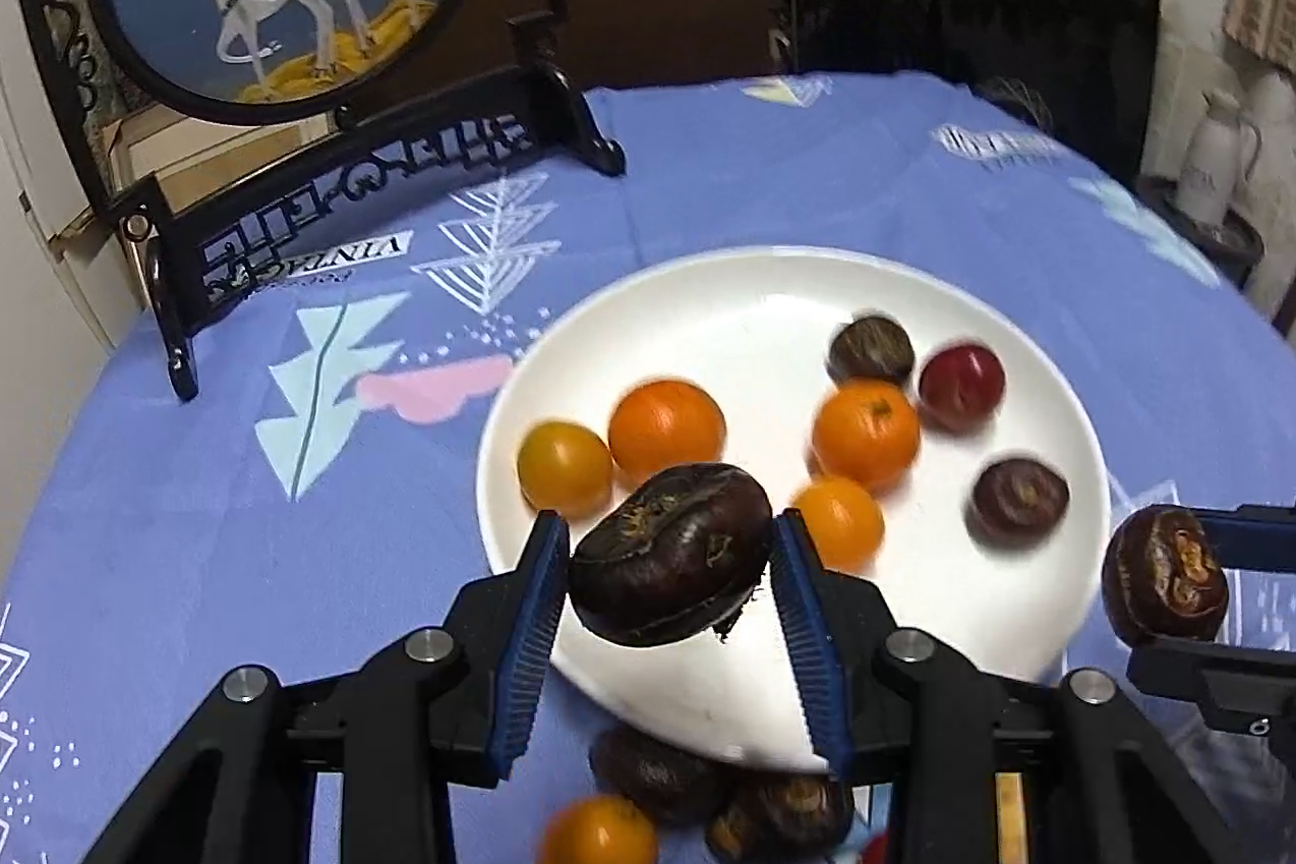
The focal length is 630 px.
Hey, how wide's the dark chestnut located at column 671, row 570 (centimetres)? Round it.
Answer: ~4 centimetres.
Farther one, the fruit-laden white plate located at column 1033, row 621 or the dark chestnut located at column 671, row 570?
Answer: The fruit-laden white plate.
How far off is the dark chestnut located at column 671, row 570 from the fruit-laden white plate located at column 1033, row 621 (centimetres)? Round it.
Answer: ~16 centimetres.
